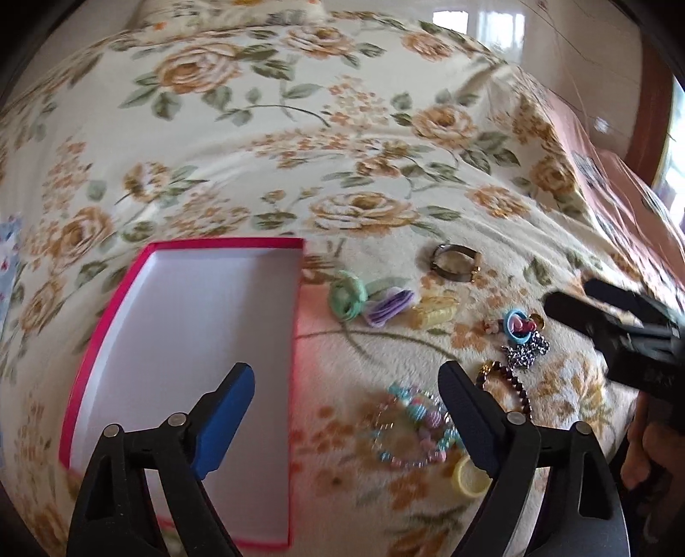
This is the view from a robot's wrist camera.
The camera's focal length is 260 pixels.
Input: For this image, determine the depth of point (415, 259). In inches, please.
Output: 11.7 in or so.
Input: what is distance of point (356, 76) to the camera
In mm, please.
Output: The camera is 431 mm from point (356, 76).
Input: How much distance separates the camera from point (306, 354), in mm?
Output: I'd estimate 217 mm.
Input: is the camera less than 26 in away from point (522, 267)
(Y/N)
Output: Y
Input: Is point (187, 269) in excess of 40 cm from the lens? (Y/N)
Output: N
